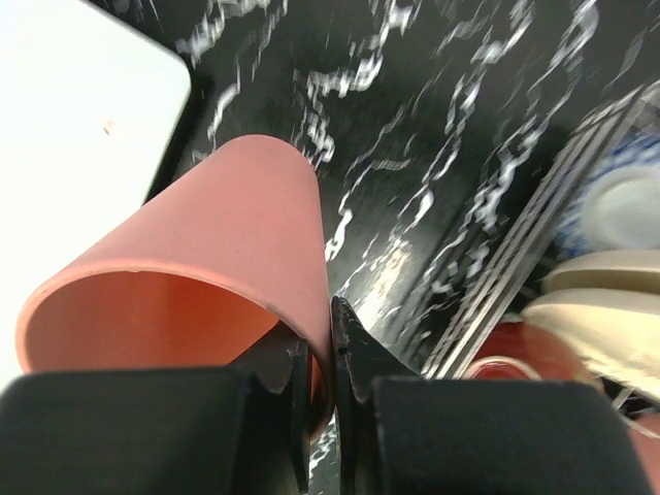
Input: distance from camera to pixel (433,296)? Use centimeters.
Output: 37.6 centimeters
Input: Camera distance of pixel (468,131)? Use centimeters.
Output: 34.8 centimeters
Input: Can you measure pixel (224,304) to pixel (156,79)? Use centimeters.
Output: 21.7 centimeters
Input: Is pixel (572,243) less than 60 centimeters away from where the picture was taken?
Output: yes
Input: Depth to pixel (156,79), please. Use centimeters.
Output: 30.0 centimeters
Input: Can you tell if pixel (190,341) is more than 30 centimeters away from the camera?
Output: no
